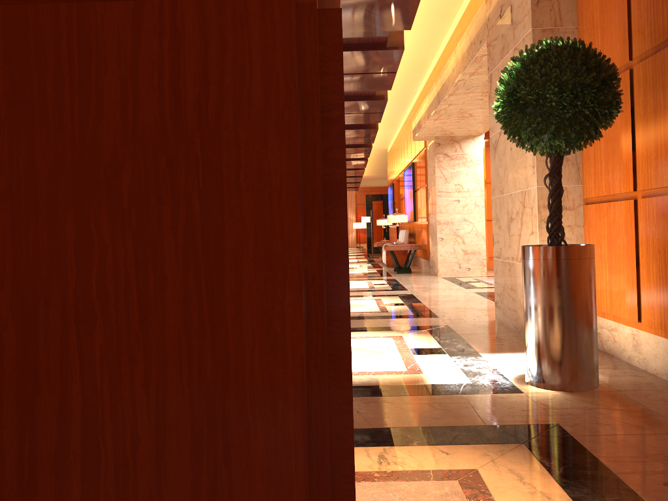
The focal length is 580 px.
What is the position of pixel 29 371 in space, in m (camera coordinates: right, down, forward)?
(-0.30, 0.14, 0.57)

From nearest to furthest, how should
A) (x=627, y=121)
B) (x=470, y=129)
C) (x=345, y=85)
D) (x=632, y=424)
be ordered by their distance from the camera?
(x=632, y=424), (x=627, y=121), (x=345, y=85), (x=470, y=129)

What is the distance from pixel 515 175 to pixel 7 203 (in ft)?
15.4

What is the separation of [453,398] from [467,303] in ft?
13.4

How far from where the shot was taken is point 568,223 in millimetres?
4333

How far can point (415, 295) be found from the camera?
8045 mm

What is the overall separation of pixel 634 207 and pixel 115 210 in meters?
3.68

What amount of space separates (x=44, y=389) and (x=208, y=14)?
1.32 feet

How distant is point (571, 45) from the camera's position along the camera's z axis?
3.13m

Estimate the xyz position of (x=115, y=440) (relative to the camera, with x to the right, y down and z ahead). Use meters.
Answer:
(-0.21, 0.21, 0.57)

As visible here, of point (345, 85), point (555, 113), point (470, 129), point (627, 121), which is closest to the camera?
point (555, 113)

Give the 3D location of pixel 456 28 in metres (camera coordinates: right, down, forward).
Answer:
(1.86, -3.01, 8.75)

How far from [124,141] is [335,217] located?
223mm

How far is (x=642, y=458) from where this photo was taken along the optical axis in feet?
7.19

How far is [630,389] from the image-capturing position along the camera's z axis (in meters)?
3.12

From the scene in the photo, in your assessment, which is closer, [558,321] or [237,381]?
[237,381]

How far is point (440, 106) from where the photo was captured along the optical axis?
857 cm

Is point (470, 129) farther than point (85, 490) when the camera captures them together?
Yes

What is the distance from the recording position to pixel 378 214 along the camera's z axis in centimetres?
3589

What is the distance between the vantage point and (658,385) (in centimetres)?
319

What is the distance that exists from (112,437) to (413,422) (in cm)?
231

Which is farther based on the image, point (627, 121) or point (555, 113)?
point (627, 121)

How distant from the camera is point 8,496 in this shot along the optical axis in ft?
1.87
